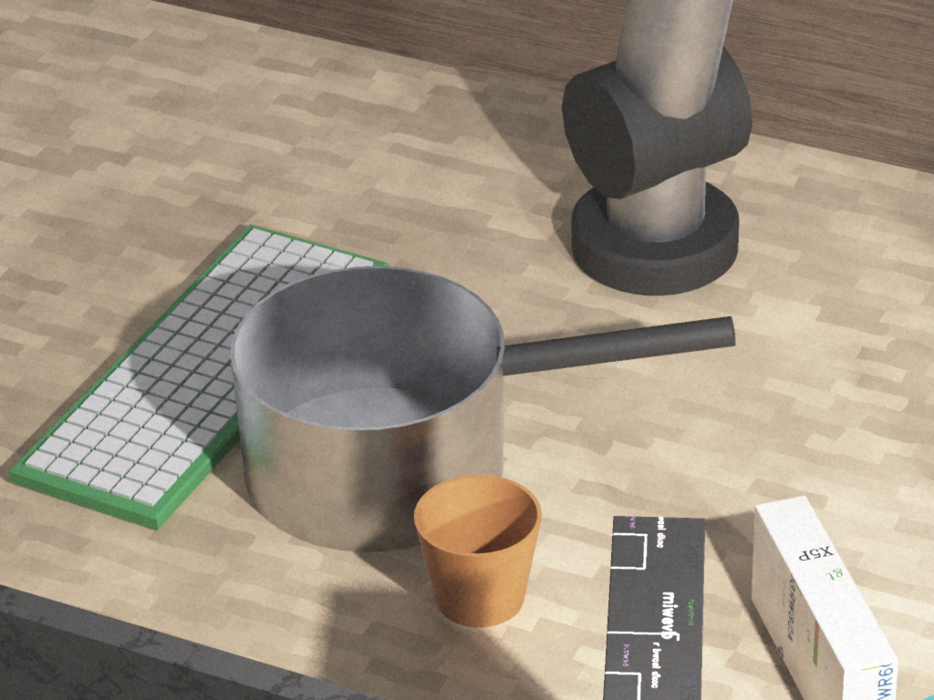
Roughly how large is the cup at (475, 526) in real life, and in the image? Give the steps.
True size ~ 10.6 cm
Edge pixels: (455, 621), (486, 475)
Size in the image = sqrt((486 - 455)**2 + (621 - 475)**2) = 149 px
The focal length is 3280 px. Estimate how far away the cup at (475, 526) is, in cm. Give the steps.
Depth = focal length * true size / size in the image = 3280 * 10.6 / 149 = 233.3 cm
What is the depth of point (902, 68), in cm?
428.1
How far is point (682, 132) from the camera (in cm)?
255.3
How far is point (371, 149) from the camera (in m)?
2.807
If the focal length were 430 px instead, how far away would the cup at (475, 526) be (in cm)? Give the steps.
Depth = focal length * true size / size in the image = 430 * 10.6 / 149 = 30.6 cm
